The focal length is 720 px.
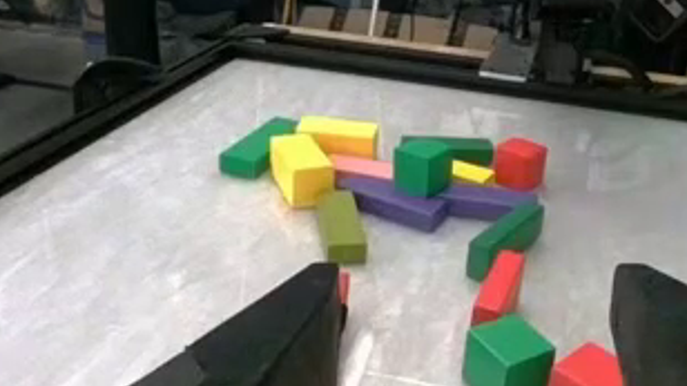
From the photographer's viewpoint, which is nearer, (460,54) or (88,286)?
(88,286)

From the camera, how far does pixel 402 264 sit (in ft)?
1.450

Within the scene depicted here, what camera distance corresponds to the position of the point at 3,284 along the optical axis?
1.370ft

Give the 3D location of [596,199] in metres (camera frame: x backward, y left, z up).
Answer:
(-0.525, -0.189, -0.005)

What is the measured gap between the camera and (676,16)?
1.765ft

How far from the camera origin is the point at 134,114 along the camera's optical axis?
2.128 ft

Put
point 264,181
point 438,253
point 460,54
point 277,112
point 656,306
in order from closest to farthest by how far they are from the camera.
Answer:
point 656,306 → point 438,253 → point 264,181 → point 277,112 → point 460,54

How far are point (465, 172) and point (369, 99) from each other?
7.91 inches

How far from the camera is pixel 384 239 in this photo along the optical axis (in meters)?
0.467

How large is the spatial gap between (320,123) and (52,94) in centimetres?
260.1

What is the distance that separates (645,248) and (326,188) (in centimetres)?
21.8

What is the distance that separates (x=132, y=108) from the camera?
2.115ft

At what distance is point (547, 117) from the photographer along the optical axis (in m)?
0.676

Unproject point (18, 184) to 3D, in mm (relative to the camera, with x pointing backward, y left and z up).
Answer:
(-526, 228, 7)

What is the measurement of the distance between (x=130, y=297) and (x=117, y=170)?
169 millimetres

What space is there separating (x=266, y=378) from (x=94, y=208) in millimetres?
454

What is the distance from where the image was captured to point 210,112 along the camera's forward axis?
2.163 ft

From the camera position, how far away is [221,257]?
1.467 feet

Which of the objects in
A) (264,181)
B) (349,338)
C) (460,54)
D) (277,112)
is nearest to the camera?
(349,338)

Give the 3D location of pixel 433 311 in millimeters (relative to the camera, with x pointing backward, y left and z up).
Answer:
(-400, -51, -65)

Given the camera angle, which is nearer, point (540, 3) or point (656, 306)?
point (656, 306)

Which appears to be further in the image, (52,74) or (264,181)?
(52,74)

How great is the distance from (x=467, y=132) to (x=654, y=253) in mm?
222
